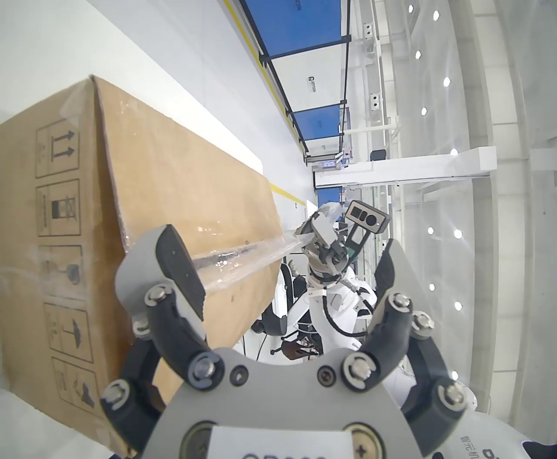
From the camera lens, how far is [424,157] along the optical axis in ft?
21.144

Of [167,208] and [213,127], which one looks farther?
[213,127]

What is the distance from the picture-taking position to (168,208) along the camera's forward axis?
156 millimetres

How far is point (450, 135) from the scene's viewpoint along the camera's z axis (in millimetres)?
6048

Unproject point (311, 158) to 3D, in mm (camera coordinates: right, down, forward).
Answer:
(867, -2157, 6274)

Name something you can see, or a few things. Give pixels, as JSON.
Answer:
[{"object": "tape", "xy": [247, 255]}]

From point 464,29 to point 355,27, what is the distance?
9.740 ft

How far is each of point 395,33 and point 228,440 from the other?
28.793 feet

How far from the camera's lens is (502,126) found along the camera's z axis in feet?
16.291

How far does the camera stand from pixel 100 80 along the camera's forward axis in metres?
0.111

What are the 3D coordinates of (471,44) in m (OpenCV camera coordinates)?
(4.958, -4.931, 4.777)

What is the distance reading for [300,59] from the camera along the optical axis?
8.845ft

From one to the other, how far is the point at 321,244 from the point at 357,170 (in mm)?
7435

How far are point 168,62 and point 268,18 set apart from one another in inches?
65.49

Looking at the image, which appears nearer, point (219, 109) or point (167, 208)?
point (167, 208)

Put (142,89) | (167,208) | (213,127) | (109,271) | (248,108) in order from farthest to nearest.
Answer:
1. (248,108)
2. (213,127)
3. (142,89)
4. (167,208)
5. (109,271)

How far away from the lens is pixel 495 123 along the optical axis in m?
5.027

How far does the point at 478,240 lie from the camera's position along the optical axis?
481.9 centimetres
